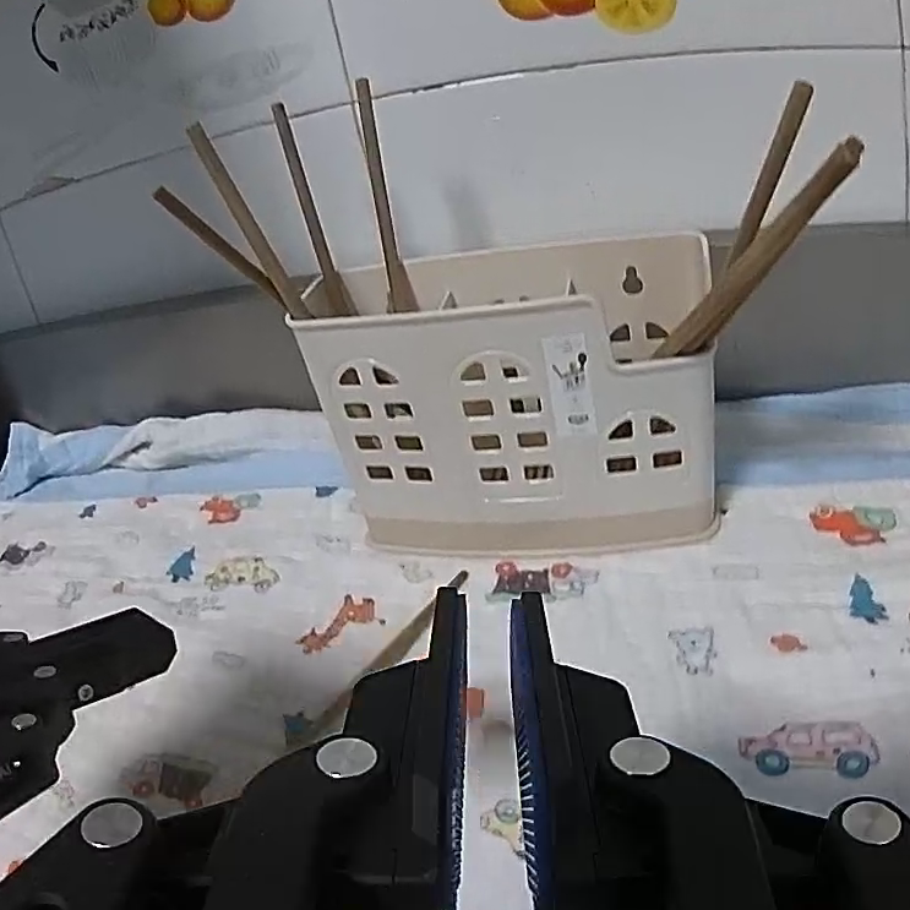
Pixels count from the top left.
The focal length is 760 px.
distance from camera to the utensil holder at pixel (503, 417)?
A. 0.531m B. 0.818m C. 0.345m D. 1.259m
C
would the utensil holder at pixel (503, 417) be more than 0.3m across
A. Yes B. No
B
